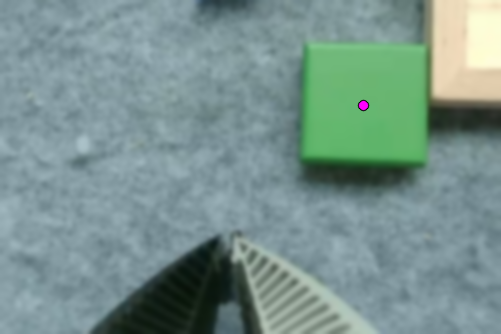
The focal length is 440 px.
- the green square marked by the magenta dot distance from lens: 0.124 m
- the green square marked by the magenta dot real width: 0.035 m
